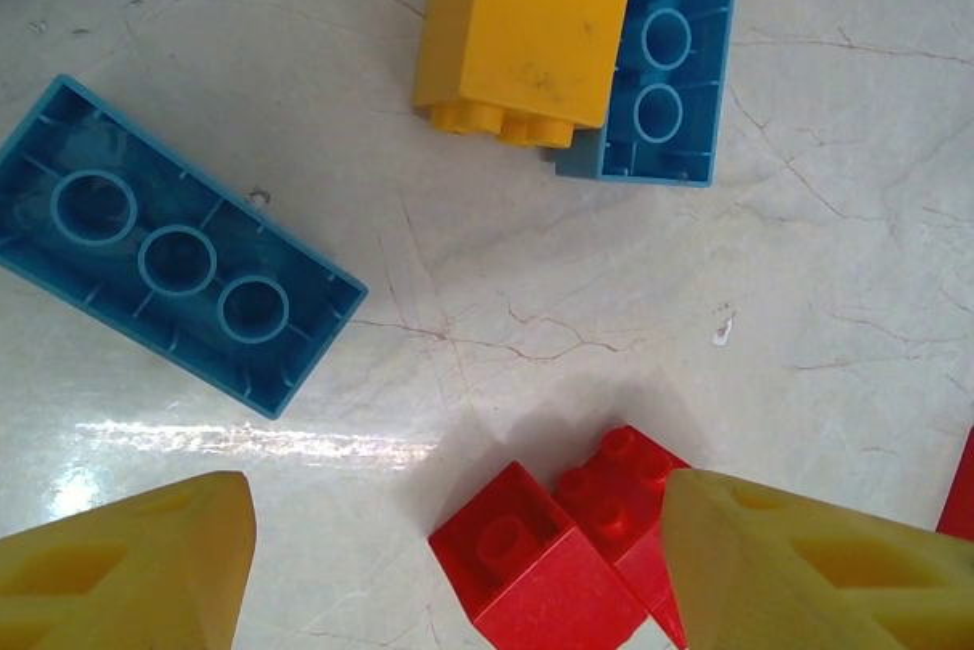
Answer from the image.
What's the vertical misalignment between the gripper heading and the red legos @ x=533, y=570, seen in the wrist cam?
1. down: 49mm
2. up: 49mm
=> 1.
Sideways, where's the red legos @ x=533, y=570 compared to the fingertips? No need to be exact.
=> right: 17mm
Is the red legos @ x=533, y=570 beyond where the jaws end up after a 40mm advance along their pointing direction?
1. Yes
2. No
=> 2.
